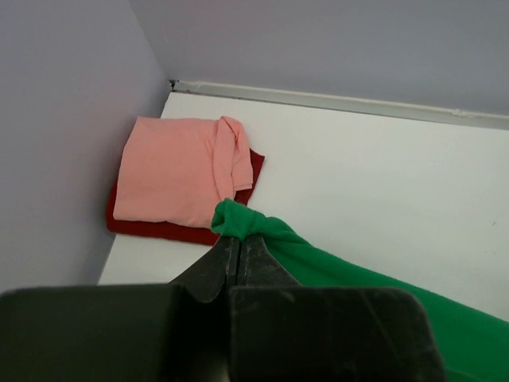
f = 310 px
Prompt: How wide must the gripper open to fit around the salmon pink cloth t-shirt at <184, 165>? (Unit: centimeters)
Response: 23.3

